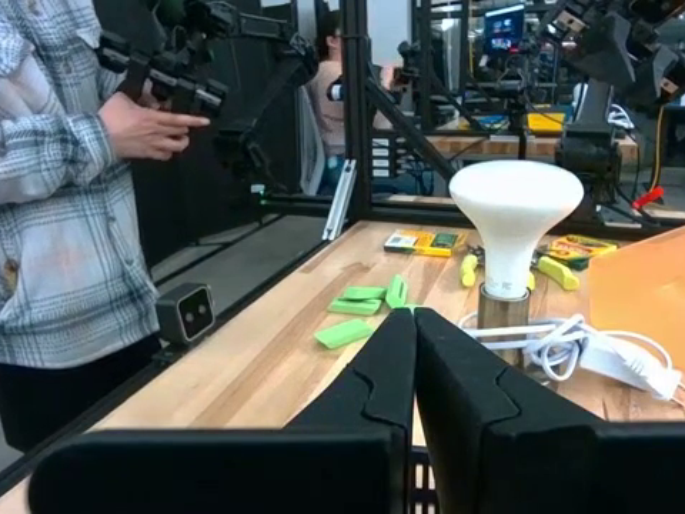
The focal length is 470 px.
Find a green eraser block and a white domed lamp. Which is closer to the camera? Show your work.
Green eraser block: pixel (351, 330), depth: about 45.5 cm
White domed lamp: pixel (515, 197), depth: about 31.0 cm
Comparison: 31.0 < 45.5
Answer: white domed lamp
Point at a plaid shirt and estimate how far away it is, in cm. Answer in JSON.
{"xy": [40, 291], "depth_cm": 52.1}
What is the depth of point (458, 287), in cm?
55.5
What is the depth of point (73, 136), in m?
0.49
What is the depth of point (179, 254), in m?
2.97
